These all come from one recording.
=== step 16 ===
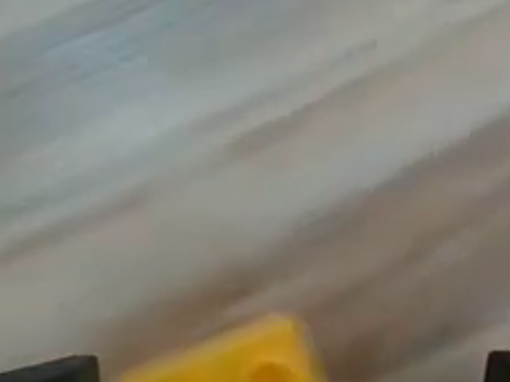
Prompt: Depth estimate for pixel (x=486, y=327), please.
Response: It's 14.4 cm away.

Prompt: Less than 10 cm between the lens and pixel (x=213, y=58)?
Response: No

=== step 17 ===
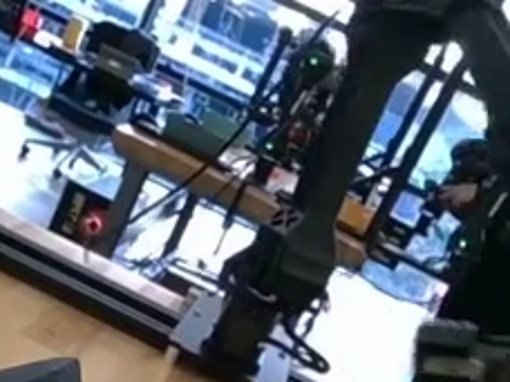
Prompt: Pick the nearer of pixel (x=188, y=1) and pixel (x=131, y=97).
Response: Pretty sure it's pixel (x=131, y=97).

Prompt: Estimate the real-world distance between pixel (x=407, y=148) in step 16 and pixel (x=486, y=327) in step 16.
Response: The distance is about 3.9 cm.

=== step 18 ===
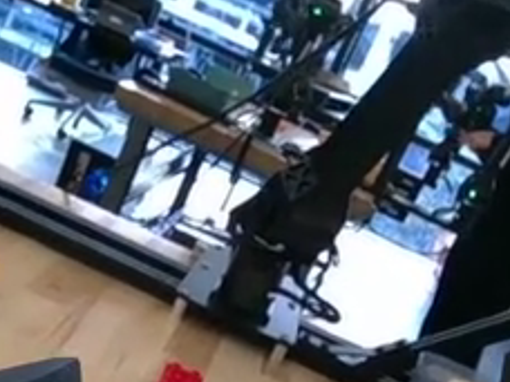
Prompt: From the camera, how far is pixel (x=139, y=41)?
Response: Its depth is about 369.0 cm.

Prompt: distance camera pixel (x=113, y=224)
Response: I'd say 85.3 cm.

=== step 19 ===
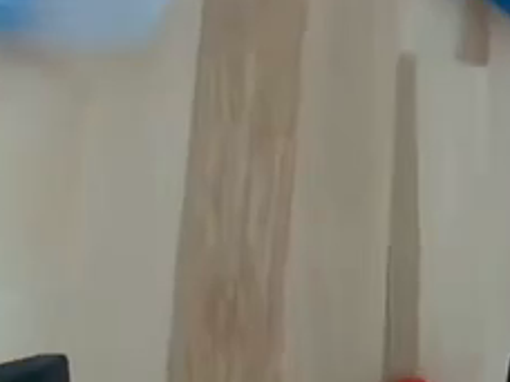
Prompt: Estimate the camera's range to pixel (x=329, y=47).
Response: 33.7 cm, roughly.

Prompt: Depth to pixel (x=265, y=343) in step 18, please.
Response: Maybe 72.0 cm.

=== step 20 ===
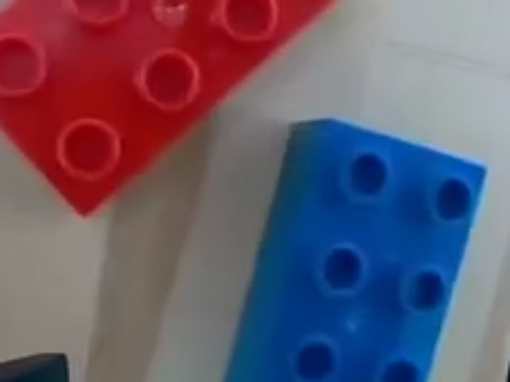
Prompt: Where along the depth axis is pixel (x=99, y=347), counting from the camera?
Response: 13.7 cm, roughly.

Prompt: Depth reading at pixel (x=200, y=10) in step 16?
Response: I'd estimate 14.2 cm.

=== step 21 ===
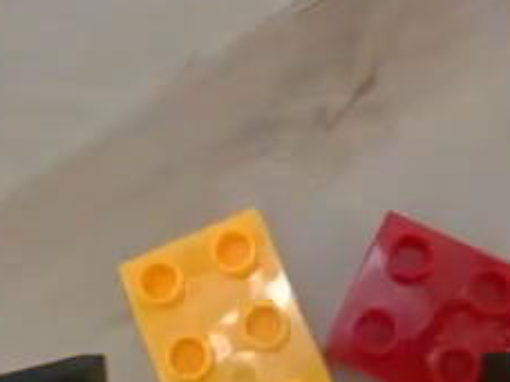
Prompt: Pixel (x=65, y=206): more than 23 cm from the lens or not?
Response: No

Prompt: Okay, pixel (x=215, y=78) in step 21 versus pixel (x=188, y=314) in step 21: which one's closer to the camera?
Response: The nearer one is pixel (x=188, y=314) in step 21.

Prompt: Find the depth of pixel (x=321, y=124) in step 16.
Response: About 14.4 cm from the camera.

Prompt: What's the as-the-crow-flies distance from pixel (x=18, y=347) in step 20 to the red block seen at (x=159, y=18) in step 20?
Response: About 6.6 cm, straight-line.

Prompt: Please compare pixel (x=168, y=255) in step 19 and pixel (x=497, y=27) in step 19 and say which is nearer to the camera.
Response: Pixel (x=168, y=255) in step 19 is closer to the camera.

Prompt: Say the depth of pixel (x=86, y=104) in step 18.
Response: It's roughly 365.8 cm from the lens.

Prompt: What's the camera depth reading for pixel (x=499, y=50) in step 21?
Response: Estimated at 17.8 cm.

